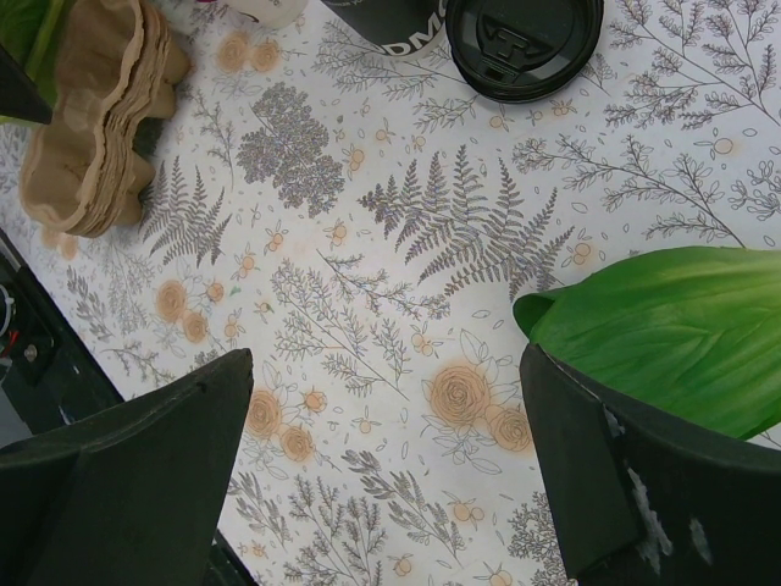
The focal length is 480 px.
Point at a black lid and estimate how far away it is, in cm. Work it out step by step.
Location: (519, 49)
Endpoints: (453, 51), (592, 51)
Apparent span = 592 - 453 = 139 px
True span ~ 8.3 cm
Depth = focal length * true span / apparent span = 480 * 8.3 / 139 = 28.7 cm
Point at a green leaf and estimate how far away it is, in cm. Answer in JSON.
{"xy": [676, 329], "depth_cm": 21.8}
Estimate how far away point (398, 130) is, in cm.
35.9
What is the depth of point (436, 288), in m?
0.339
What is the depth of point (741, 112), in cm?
26.7
